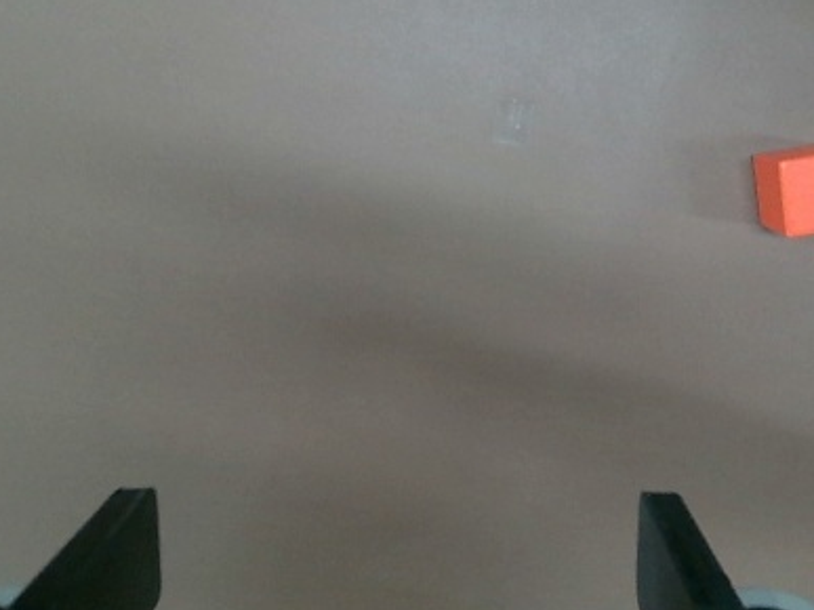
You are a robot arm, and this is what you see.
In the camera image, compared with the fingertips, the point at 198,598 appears lower.
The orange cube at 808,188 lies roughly 16.5 inches from the fingertips.
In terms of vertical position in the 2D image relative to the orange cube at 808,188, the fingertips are further down.
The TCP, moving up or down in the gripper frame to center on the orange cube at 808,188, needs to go 1.6 inches up.
